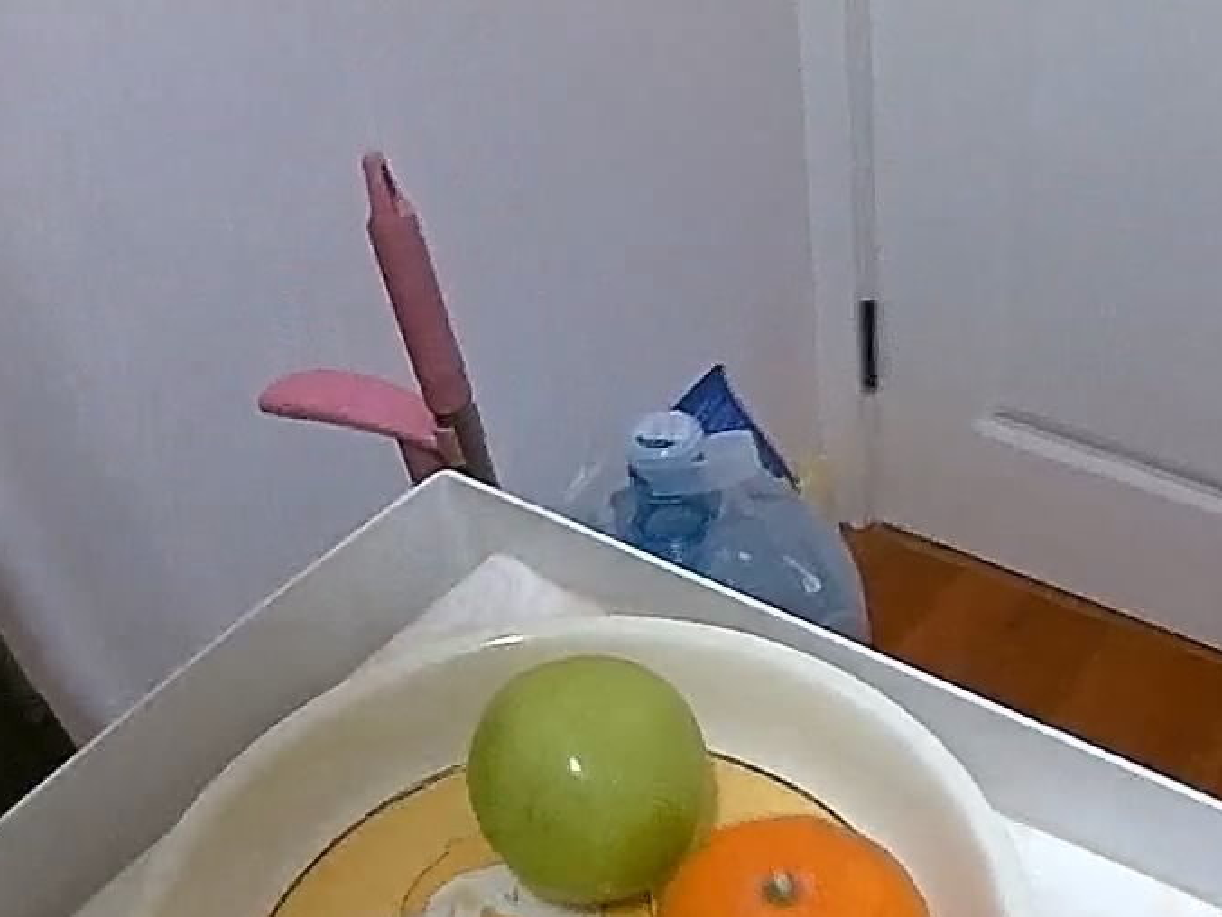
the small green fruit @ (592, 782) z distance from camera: 28 centimetres
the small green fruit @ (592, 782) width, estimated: 5 centimetres
